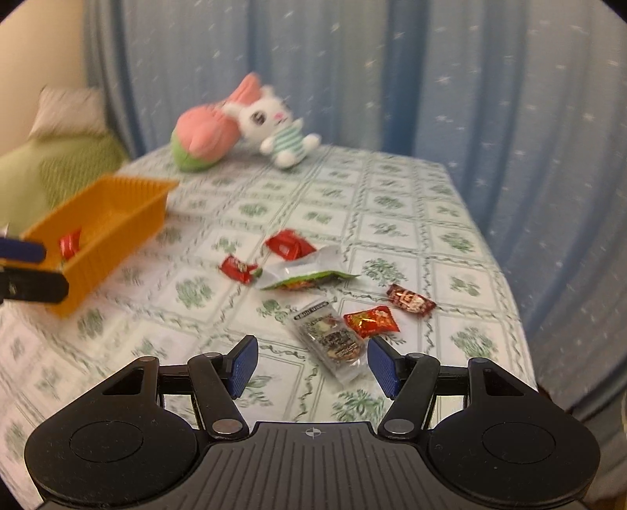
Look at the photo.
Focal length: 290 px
**Question:** Estimate depth: the point at 323,276.
[1] 32 centimetres [2] 64 centimetres [3] 125 centimetres
**Answer:** 1

**Question:** Depth ordering question: the point at 320,234 in front of the point at 171,173 relative to the camera?
[1] Yes [2] No
**Answer:** 1

**Question:** which one is more distant the point at 194,305 or the point at 237,232
[1] the point at 237,232 [2] the point at 194,305
**Answer:** 1

**Question:** Estimate depth: the point at 285,114.
[1] 52 centimetres [2] 34 centimetres
**Answer:** 1

**Question:** What depth does the camera see the point at 316,360 at?
[1] 5 centimetres [2] 9 centimetres [3] 15 centimetres [4] 24 centimetres
**Answer:** 4

**Question:** Any idea how far the point at 237,232 is from the point at 320,234?
[1] 2 centimetres [2] 11 centimetres [3] 24 centimetres [4] 5 centimetres
**Answer:** 2

